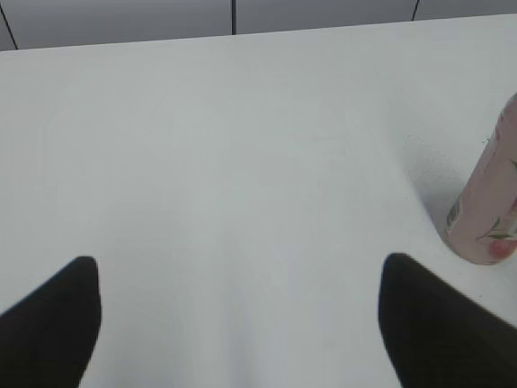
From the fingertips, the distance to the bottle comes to 33 centimetres.
